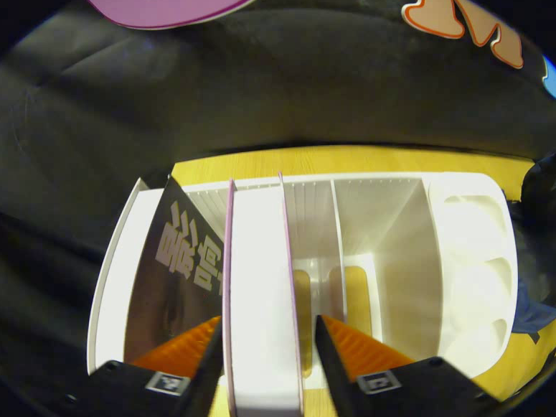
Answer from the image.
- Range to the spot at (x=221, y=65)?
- 25.0 centimeters
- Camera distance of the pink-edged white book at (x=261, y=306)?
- 10.6 centimeters
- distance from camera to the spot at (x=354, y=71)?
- 25.8 centimeters
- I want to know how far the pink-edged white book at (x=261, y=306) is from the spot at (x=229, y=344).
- 2.8 centimeters
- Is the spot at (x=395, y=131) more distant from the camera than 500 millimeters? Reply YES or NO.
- NO
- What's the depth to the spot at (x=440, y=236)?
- 17.3 centimeters
